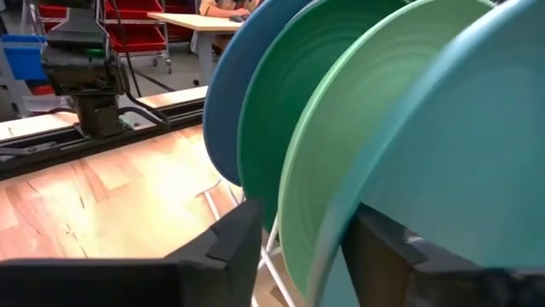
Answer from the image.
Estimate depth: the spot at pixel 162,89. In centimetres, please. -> ~273.3 centimeters
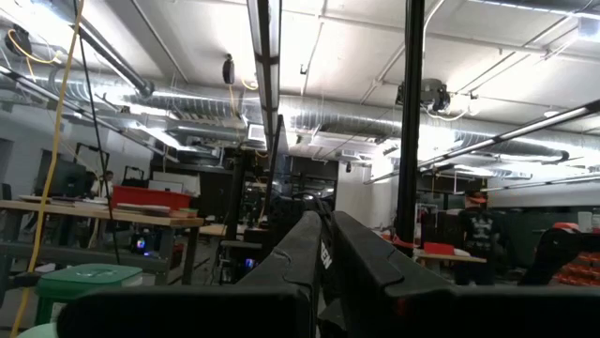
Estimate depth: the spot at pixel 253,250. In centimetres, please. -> ~119.0 centimeters
